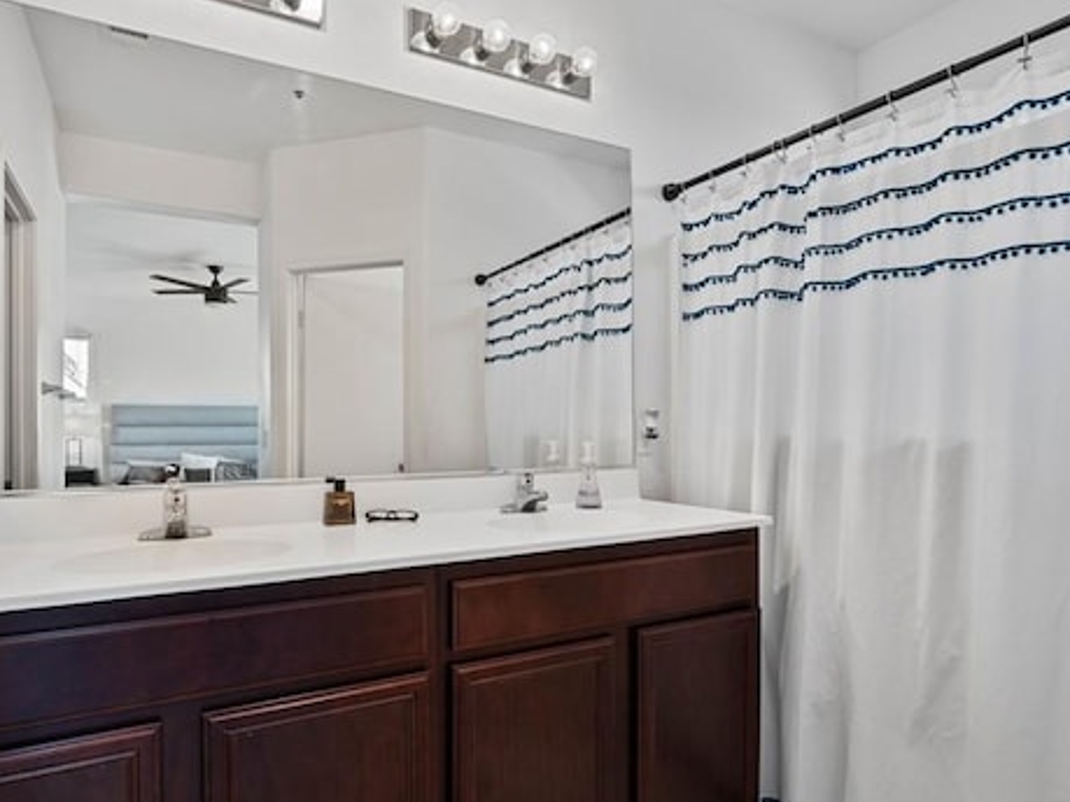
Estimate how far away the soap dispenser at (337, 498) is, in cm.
173.8
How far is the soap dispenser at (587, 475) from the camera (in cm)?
213.7
